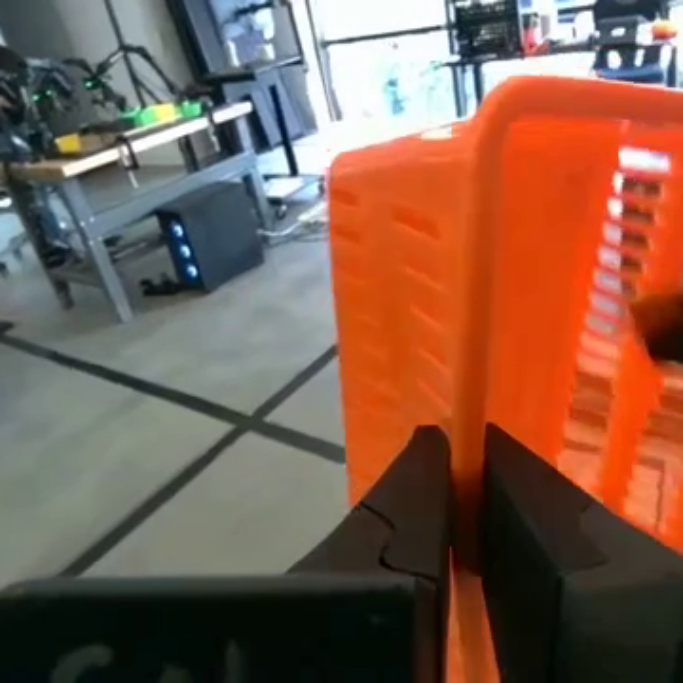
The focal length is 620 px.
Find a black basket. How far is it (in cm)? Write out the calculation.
Pixel: (490, 40)
Edges: (452, 29), (520, 29)
Apparent size = 520 - 452 = 68 px
Physical size ≈ 49.8 cm
Distance = focal length × physical size / apparent size = 620 × 49.8 / 68 = 454.1 cm
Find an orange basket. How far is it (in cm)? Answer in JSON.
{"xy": [611, 196], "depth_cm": 16.6}
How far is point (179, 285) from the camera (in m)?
3.677
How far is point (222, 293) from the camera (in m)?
3.595
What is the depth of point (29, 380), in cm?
307.5
